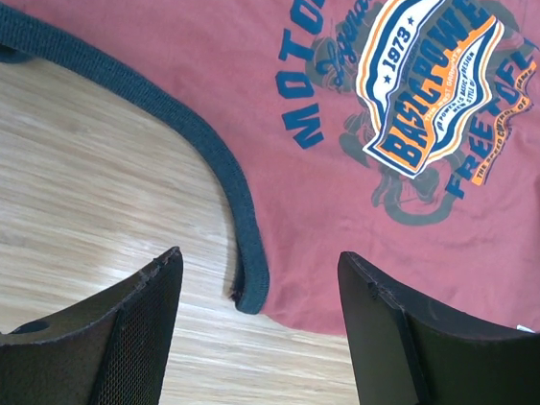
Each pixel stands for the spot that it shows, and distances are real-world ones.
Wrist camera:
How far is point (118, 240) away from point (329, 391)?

21.4 cm

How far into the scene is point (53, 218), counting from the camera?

20.9 cm

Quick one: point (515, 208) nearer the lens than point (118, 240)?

no

